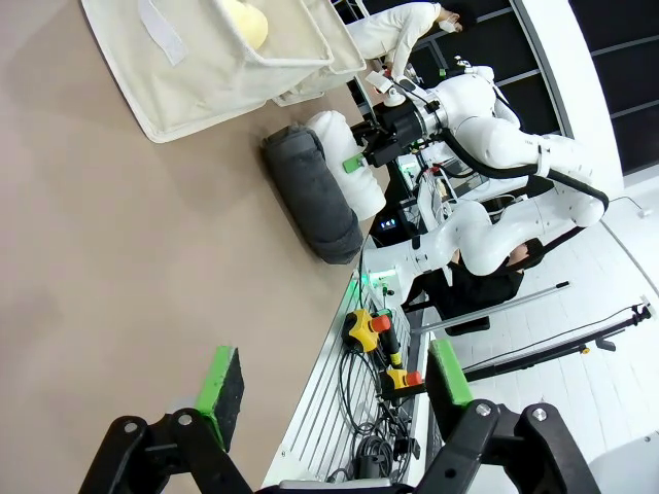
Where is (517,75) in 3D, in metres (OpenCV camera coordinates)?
(2.234, -2.102, 3.678)

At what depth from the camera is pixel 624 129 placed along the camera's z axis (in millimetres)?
3361

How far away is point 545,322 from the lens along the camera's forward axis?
110.58 inches

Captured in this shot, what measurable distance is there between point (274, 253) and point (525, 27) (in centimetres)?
450.8

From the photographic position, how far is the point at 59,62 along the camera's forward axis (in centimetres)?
23.7

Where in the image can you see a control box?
(376, 339)

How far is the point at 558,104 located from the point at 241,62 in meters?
4.597

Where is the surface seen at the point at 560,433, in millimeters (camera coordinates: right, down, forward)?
(65, 50, 81)

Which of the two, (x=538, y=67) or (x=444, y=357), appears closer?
(x=444, y=357)

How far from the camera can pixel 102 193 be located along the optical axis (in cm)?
26.3

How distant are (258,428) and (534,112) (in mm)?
4743

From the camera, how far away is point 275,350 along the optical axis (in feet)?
1.319

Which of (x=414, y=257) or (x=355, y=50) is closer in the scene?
(x=355, y=50)

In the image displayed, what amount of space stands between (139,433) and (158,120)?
316 millimetres

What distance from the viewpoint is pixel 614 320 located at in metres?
0.667

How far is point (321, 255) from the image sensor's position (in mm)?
538

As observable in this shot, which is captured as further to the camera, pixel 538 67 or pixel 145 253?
pixel 538 67

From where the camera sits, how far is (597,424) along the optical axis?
6.002 feet
